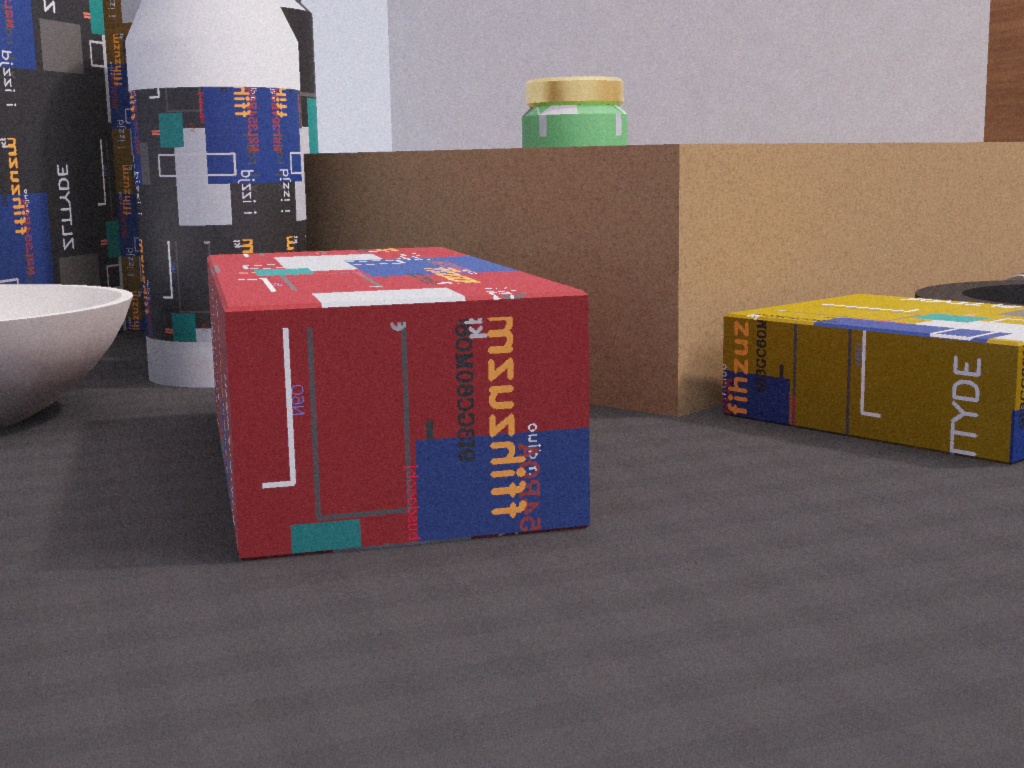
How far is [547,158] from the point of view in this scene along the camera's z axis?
0.367m

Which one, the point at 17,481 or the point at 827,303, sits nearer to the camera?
the point at 17,481

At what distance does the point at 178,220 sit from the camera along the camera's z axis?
1.312 feet

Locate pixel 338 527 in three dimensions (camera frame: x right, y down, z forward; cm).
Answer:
(-3.2, 2.7, 23.2)

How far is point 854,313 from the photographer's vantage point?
1.114ft

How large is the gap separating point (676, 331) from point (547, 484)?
0.116 metres

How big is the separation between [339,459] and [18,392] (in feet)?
0.473

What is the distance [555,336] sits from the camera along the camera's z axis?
9.31 inches

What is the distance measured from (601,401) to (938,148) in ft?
0.601

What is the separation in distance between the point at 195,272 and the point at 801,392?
19.6cm

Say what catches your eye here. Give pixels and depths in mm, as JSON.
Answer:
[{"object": "box", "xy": [883, 372], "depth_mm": 310}]

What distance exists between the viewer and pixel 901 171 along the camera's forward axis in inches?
17.21

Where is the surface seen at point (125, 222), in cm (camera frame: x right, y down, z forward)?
(-16.8, -7.0, 54.3)

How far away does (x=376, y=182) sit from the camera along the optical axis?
41.8 cm

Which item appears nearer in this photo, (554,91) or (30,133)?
(30,133)

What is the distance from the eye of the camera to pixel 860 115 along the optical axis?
361.5 cm

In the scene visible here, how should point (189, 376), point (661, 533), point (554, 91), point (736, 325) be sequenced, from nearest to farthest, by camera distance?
1. point (661, 533)
2. point (736, 325)
3. point (189, 376)
4. point (554, 91)

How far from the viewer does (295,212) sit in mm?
417
